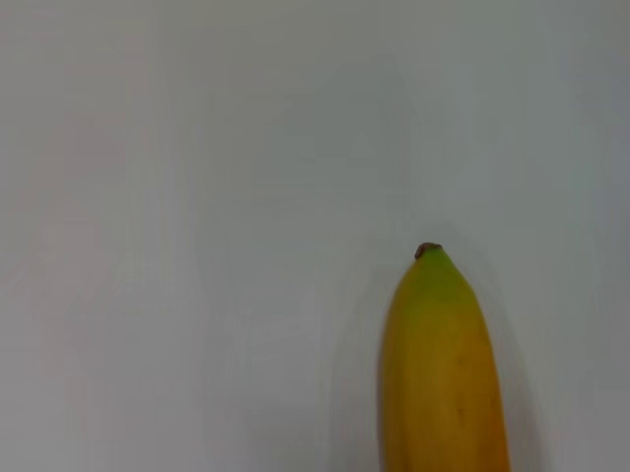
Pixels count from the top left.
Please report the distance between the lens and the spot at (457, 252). Somewhere near 23.8 cm.
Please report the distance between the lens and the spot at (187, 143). Somewhere near 26.0 cm.
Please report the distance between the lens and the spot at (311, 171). Somewhere near 25.2 cm.
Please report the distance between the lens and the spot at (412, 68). Somewhere near 26.8 cm.
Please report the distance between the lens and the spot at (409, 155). Somewhere near 25.3 cm.
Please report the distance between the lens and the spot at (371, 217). Somewhere near 24.4 cm.
